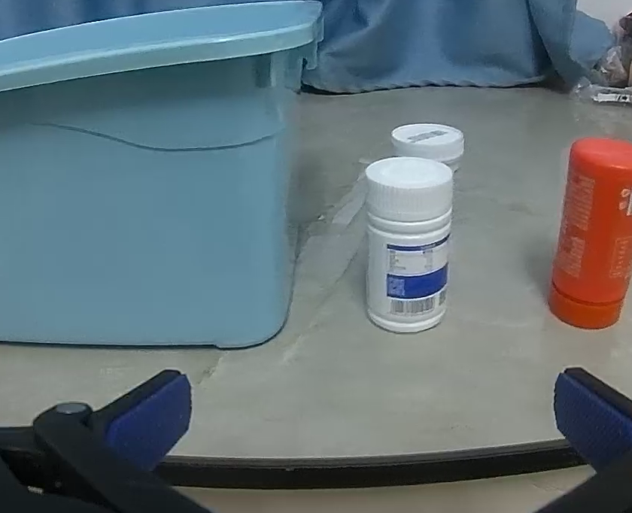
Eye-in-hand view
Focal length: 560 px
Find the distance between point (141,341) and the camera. approximately 31 cm
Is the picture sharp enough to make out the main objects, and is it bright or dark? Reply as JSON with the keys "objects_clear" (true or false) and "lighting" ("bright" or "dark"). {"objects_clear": true, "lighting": "bright"}
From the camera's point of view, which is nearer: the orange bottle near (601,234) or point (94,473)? point (94,473)
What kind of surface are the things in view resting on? They are resting on a smooth, greyish tabletop with a dark edge.
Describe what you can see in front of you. A light blue plastic tub, two containers with white lids and an orange-red bottle stand on a greyish surface with blue fabric behind them, and parts of a gripper with dark blue pads show at the bottom.
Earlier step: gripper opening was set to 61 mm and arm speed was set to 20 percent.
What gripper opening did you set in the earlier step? The gripper opening was set to 61 mm.
